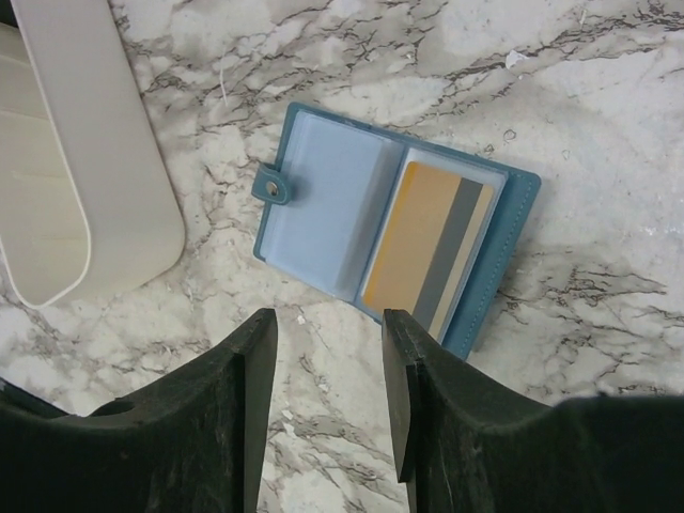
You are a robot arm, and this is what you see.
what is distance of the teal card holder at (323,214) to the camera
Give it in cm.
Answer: The camera is 27.3 centimetres from the teal card holder at (323,214).
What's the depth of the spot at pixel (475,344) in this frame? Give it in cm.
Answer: Around 24.7 centimetres.
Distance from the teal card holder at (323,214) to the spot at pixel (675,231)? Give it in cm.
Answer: approx 17.5 centimetres
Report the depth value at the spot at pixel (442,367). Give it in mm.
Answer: 93 millimetres, roughly.
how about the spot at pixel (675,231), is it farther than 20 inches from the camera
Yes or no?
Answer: no
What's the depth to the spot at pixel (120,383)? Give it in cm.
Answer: 40.7 centimetres or so.
